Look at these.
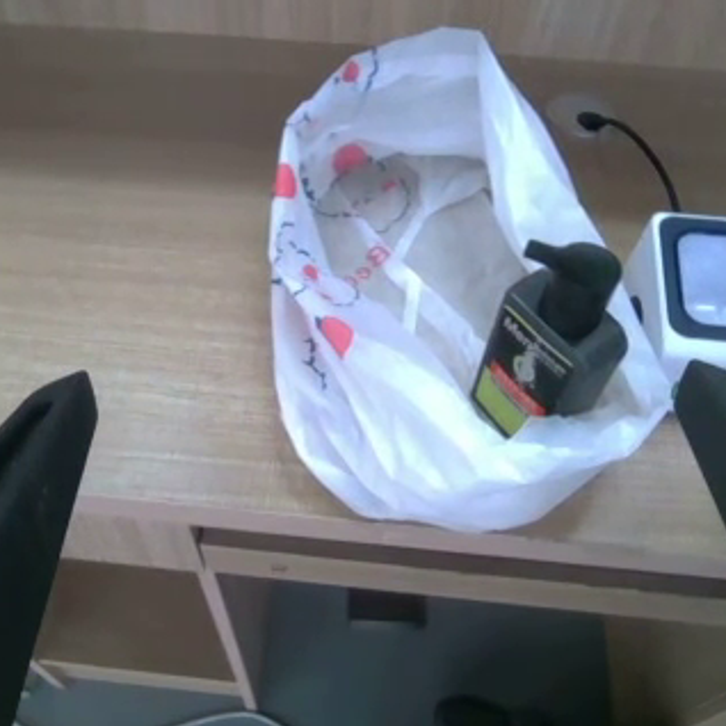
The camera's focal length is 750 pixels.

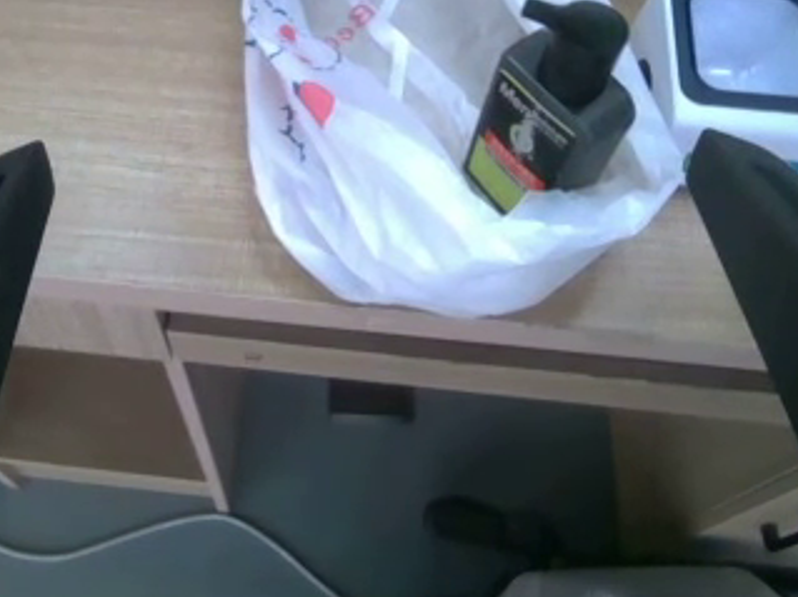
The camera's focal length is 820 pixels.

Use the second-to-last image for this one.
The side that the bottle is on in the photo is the right.
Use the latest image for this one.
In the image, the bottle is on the right.
